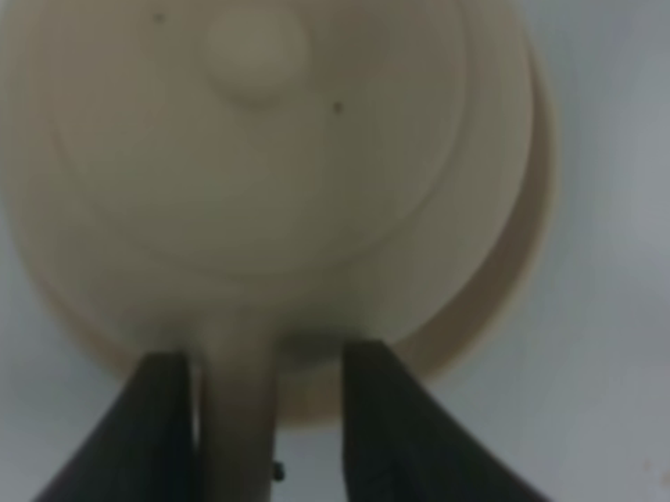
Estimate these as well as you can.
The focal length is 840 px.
> Distance and direction, both horizontal and vertical, from the gripper's aim to the loop handle located at [240, 393] in m?
0.001m left, 0.003m down
> Measure the sideways offset of the brown teapot located at [261, 79] from the jaws. In m, please.
0.003m right
> How far is the brown teapot located at [261, 79] from me, looking through this camera?
A: 0.282m
B: 0.129m
B
> distance camera the loop handle located at [240, 393]
A: 0.032m
B: 0.063m
C: 0.122m
D: 0.016m
C
> Vertically, in the tool's frame, how far is it from the tool tip's line to the brown teapot located at [261, 79]?
A: 0.037m up
B: 0.037m down
A
